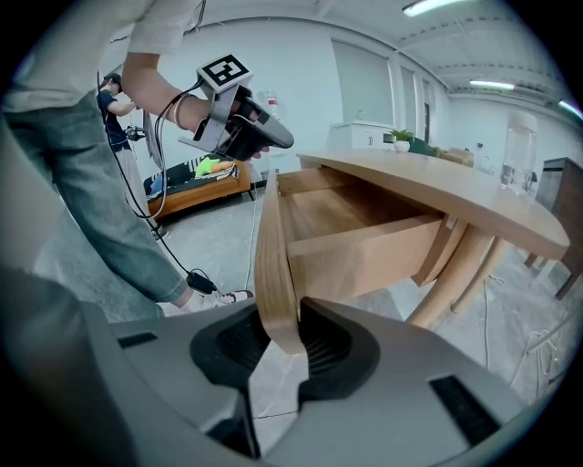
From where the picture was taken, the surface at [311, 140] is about 182.5 cm away.
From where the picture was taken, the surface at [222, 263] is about 70.0 cm away.
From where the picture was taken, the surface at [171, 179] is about 148.7 cm away.
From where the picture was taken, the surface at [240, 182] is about 132.3 cm away.
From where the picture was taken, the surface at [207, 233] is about 101.9 cm away.
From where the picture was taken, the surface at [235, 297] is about 41.6 cm away.
